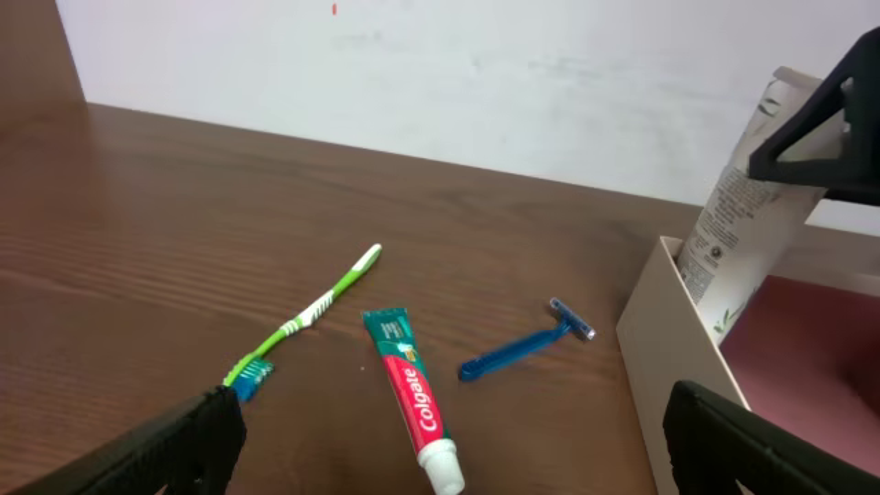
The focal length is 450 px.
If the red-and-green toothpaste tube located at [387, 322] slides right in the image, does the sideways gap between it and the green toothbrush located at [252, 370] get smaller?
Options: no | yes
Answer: no
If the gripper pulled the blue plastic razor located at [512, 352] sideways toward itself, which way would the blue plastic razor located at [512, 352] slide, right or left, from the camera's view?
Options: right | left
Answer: left
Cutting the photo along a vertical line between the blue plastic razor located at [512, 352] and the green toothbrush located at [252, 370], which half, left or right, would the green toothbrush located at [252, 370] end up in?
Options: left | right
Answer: left
